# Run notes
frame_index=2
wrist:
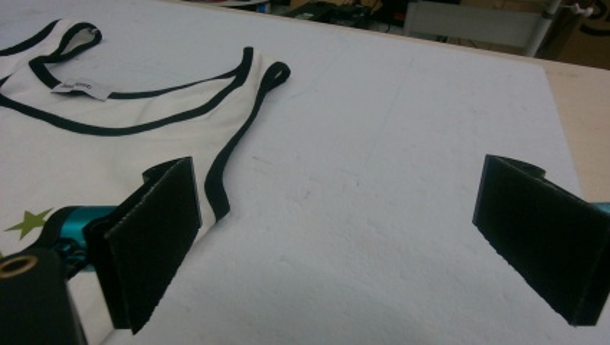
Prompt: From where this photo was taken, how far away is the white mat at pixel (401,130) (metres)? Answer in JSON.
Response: {"estimate_m": 0.223}

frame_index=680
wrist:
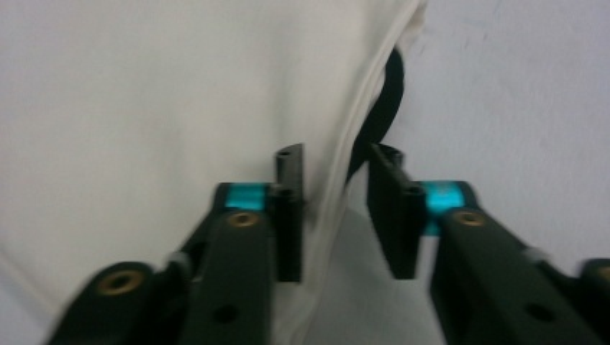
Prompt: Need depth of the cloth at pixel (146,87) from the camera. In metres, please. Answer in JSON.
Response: {"estimate_m": 0.149}

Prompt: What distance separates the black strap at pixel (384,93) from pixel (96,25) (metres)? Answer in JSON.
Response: {"estimate_m": 0.170}

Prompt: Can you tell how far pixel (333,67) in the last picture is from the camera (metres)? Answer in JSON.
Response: {"estimate_m": 0.129}

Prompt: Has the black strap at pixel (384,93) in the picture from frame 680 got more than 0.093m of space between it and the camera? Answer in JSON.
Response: {"estimate": true}

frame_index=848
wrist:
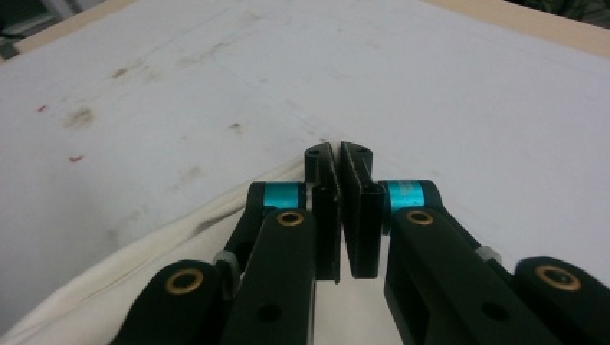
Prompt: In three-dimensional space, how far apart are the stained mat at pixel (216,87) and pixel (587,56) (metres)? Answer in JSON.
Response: {"estimate_m": 0.316}

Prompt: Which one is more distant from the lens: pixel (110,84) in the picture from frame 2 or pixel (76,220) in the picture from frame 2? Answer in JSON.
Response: {"estimate": "pixel (110,84) in the picture from frame 2"}

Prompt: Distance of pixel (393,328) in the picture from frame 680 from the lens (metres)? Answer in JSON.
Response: {"estimate_m": 0.096}

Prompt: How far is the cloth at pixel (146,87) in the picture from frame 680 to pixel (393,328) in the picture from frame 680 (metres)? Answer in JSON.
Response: {"estimate_m": 0.147}

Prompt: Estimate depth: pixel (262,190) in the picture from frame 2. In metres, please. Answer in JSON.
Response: {"estimate_m": 0.175}

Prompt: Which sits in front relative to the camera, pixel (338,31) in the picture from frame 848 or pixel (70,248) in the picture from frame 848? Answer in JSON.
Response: {"estimate": "pixel (70,248) in the picture from frame 848"}

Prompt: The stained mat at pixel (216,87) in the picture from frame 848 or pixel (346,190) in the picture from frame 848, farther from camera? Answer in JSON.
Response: {"estimate": "stained mat at pixel (216,87) in the picture from frame 848"}

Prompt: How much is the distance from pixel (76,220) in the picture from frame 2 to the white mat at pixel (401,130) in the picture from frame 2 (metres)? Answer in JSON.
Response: {"estimate_m": 0.200}

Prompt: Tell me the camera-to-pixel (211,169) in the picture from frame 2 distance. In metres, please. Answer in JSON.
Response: {"estimate_m": 0.180}

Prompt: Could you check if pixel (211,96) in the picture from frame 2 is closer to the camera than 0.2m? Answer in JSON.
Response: {"estimate": false}

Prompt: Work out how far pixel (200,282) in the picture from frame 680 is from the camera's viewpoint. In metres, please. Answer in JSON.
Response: {"estimate_m": 0.053}

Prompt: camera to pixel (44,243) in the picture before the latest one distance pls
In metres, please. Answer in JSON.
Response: {"estimate_m": 0.119}

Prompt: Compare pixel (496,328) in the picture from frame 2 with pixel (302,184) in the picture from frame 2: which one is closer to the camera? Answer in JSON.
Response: {"estimate": "pixel (496,328) in the picture from frame 2"}

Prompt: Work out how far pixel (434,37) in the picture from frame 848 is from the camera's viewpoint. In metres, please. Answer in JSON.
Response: {"estimate_m": 0.294}

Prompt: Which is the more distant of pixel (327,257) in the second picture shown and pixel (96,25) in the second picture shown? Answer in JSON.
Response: {"estimate": "pixel (96,25) in the second picture shown"}

